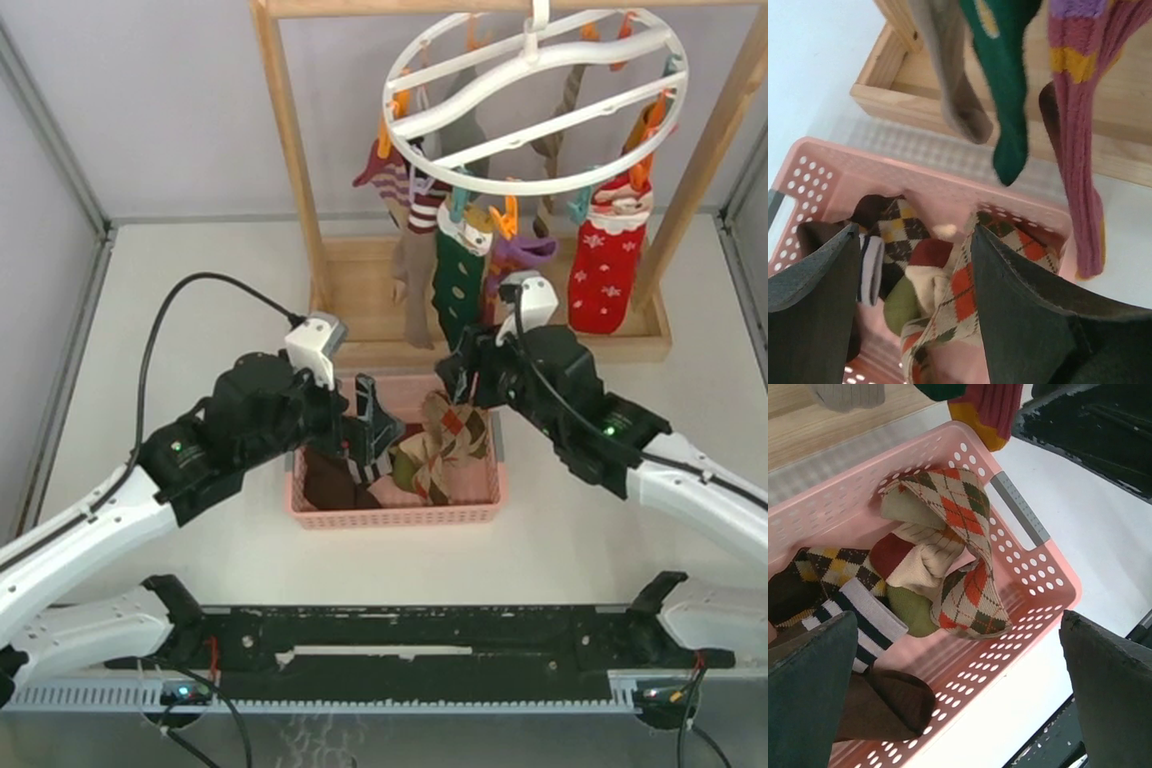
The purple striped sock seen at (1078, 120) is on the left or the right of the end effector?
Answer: right
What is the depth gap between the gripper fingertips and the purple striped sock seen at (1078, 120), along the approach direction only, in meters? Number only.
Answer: 0.024
